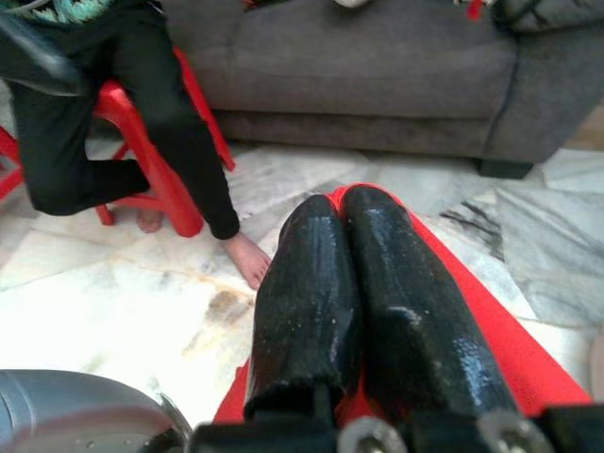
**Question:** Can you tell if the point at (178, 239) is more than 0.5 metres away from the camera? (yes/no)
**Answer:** Yes

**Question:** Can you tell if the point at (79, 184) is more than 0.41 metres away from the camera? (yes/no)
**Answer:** Yes

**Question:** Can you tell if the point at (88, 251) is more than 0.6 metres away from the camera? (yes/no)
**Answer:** Yes

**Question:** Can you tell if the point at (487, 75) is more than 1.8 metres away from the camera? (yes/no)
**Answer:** No

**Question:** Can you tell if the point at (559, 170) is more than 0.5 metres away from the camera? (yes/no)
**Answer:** Yes

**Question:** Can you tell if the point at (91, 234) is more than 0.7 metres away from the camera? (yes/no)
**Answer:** Yes

